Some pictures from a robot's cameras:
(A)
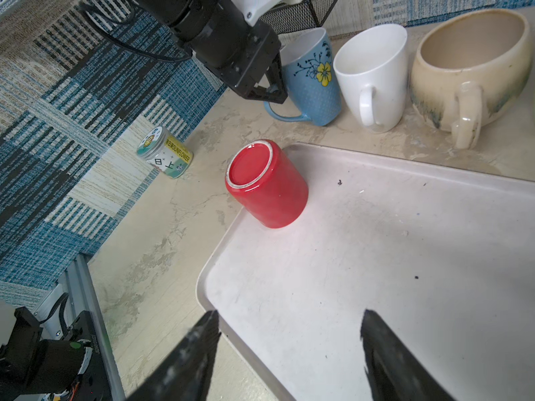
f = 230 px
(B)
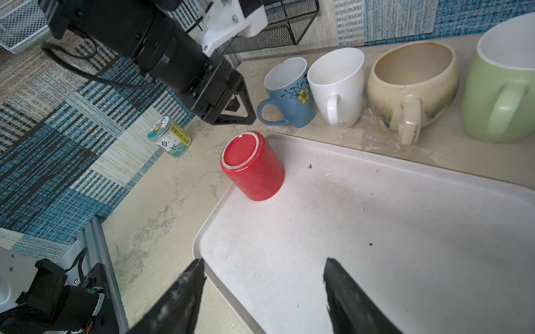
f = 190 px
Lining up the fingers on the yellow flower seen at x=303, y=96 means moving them 0.067 m right and 0.041 m up.
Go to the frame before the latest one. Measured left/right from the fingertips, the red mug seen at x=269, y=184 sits 0.027 m left.
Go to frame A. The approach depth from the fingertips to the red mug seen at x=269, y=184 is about 0.186 m.
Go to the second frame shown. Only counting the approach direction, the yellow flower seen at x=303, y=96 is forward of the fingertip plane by 0.288 m.
